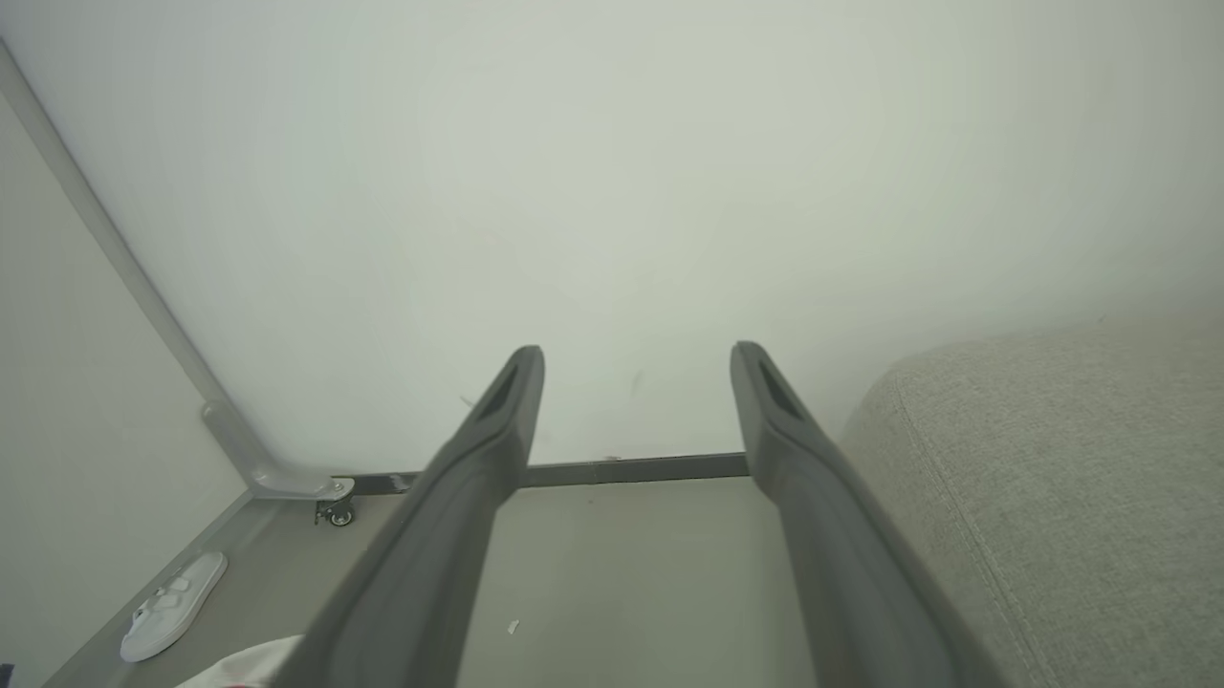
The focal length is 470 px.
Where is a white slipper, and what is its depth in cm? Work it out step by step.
Location: (163, 617)
Opposite edges: (157, 590), (189, 624)
Apparent size = sqrt((189 - 157)**2 + (624 - 590)**2) = 47 px
Real size ~ 7.0 cm
Depth = focal length * real size / apparent size = 470 * 7.0 / 47 = 70.0 cm
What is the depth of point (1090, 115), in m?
0.418
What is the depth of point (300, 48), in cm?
49.3
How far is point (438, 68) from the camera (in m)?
0.485
